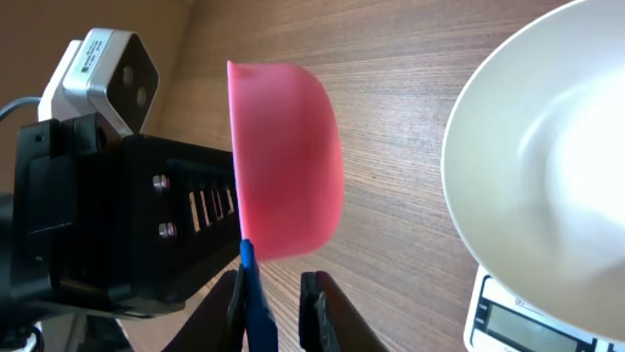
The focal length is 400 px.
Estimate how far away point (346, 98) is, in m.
0.450
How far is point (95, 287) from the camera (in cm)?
14.1
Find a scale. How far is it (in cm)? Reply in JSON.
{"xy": [513, 335], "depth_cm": 26.4}
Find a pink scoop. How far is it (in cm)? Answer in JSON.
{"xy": [287, 147], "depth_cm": 12.9}
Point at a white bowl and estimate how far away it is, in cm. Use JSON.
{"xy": [556, 149], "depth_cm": 25.0}
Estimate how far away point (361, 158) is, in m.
0.417
